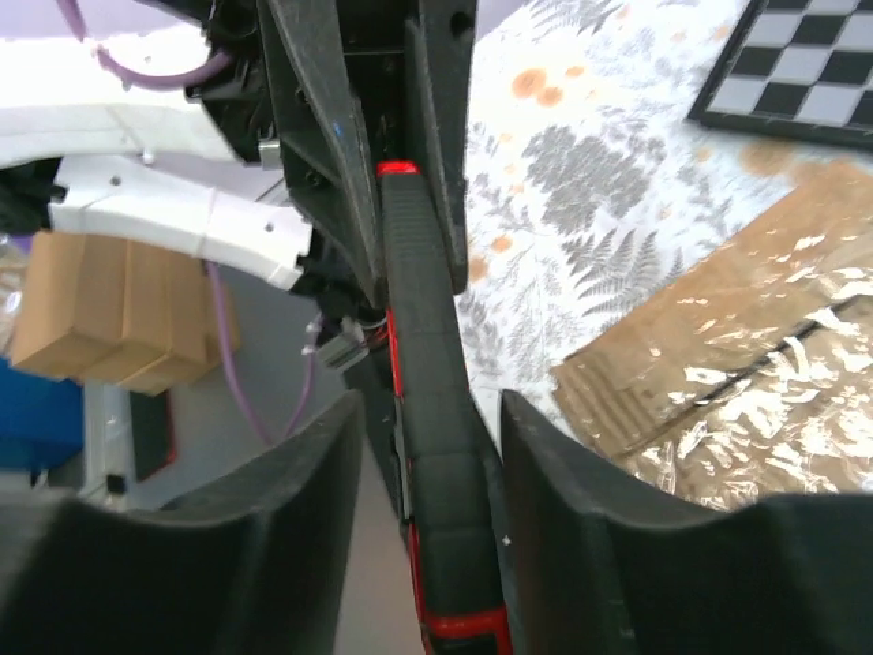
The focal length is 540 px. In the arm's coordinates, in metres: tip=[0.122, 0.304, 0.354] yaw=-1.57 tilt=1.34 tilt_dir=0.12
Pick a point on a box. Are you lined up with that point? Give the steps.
Box: at (726, 392)
Spot straight below the gripper: (639, 520)
Gap right in the picture ~ 0.075 m
Gap up in the picture ~ 0.026 m
Picture right, in the arm's axes = (cos(yaw), sin(yaw)) = (cos(-1.57), sin(-1.57)) = (0.001, -1.000)
Picture up, in the arm's axes = (-sin(yaw), cos(yaw)) = (1.000, 0.001)
Move = gap right * picture right + gap up * picture up = 0.075 * (0.001, -1.000) + 0.026 * (1.000, 0.001) = (0.026, -0.075) m
Target = tip + move = (0.122, 0.304) + (0.026, -0.075) = (0.148, 0.229) m
Length of the move = sqrt(0.026**2 + (-0.075)**2) = 0.079 m
Lined up (within 0.02 m)? 0.079 >= 0.02, so no
